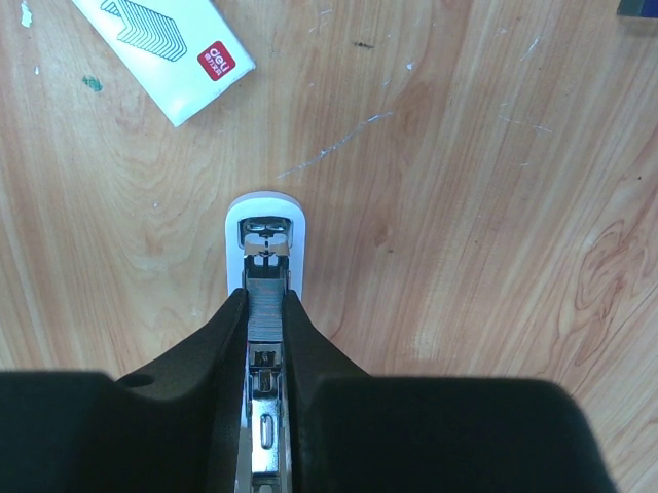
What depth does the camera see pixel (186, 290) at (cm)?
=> 18.0cm
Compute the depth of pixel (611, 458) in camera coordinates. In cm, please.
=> 28.4cm
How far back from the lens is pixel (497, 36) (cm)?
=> 14.7cm
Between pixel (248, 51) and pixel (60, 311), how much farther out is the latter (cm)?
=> 3.9cm
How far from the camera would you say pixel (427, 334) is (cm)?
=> 21.1cm
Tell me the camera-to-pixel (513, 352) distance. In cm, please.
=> 22.5cm
